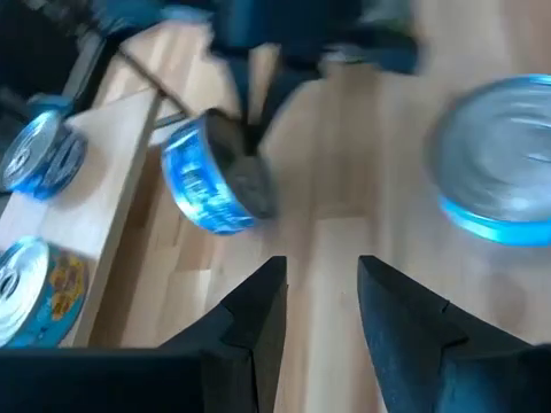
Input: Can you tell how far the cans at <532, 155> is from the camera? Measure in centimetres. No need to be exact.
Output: 17 centimetres
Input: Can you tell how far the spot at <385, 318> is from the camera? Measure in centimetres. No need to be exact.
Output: 8 centimetres
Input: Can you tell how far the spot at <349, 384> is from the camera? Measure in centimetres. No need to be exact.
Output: 20 centimetres
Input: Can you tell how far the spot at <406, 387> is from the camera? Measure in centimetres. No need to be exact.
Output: 7 centimetres
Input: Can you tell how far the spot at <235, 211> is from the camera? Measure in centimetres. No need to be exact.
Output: 23 centimetres
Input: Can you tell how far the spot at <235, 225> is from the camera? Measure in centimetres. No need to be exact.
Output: 24 centimetres
